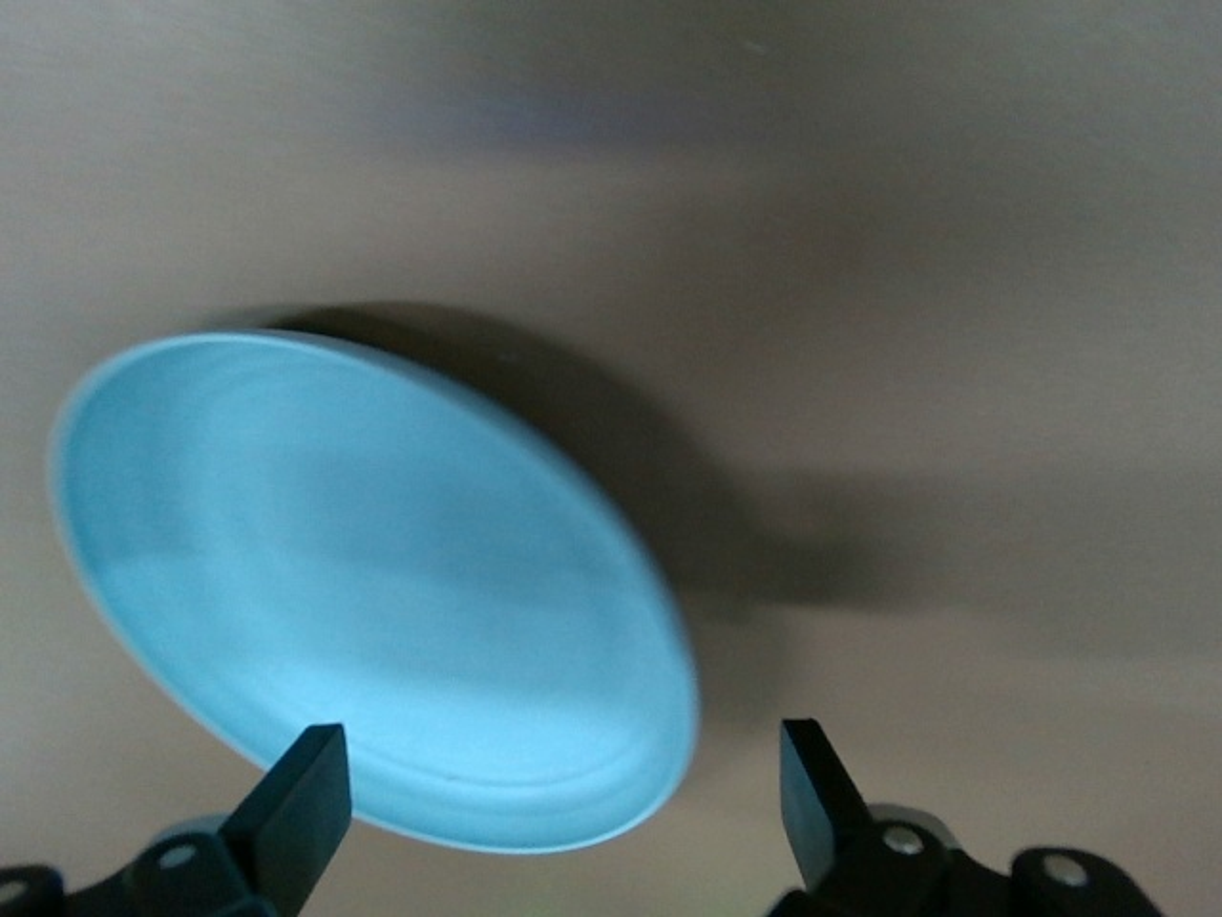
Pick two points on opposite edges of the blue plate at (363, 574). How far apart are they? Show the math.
Real span ≈ 19.7 cm
Opposite edges: (60, 421), (694, 751)
Apparent span = √((694 − 60)² + (751 − 421)²) = 715 px
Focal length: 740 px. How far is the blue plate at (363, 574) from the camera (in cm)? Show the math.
Depth = focal length × real span ÷ apparent span = 740 × 19.7 ÷ 715 = 20.4 cm
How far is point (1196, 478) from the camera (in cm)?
14.9
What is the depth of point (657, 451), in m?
0.180
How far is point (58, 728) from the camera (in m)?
0.350
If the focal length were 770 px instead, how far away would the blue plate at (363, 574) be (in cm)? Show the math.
Depth = focal length × real span ÷ apparent span = 770 × 19.7 ÷ 715 = 21.2 cm
